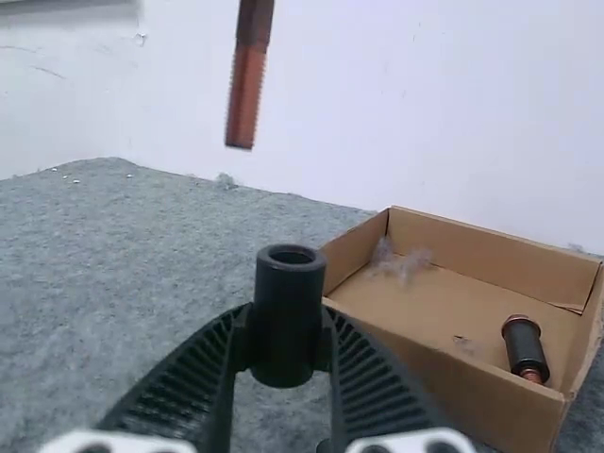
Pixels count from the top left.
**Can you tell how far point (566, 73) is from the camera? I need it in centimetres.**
35.4cm

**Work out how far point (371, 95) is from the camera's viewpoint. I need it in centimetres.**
44.3cm

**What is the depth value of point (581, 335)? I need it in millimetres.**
235mm

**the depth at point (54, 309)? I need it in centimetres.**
29.9cm

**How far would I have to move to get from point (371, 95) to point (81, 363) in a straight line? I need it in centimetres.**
35.1cm

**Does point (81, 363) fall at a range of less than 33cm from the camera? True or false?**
true

